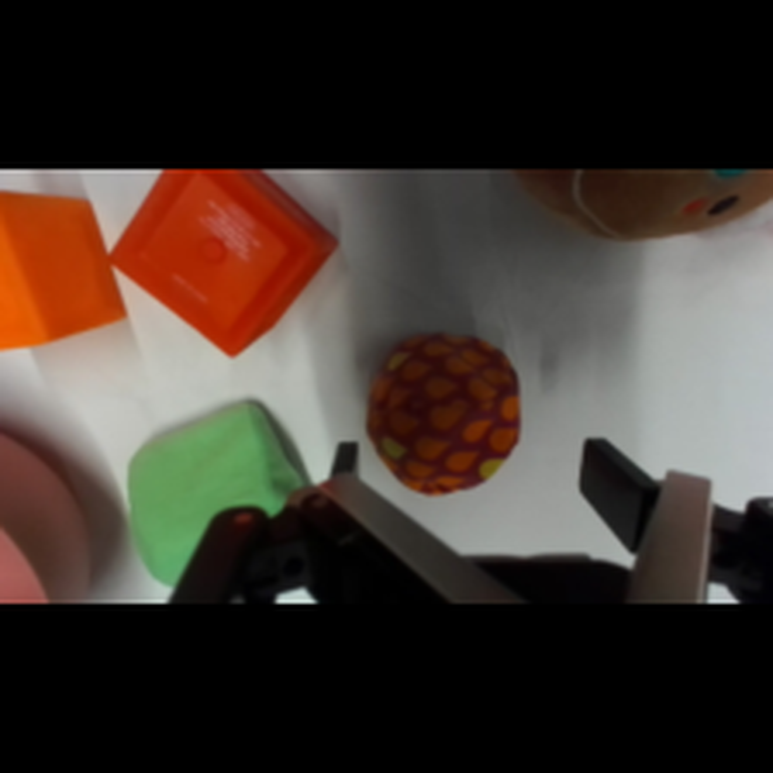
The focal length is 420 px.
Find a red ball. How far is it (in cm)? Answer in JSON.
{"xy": [446, 412], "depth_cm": 15.7}
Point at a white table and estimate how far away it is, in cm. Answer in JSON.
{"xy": [571, 312], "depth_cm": 19.7}
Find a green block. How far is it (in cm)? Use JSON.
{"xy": [208, 484], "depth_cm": 19.6}
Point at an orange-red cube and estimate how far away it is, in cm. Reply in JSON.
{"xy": [226, 250], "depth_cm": 14.4}
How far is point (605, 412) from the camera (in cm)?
21.2
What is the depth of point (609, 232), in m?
0.154
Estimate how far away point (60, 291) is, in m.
0.165
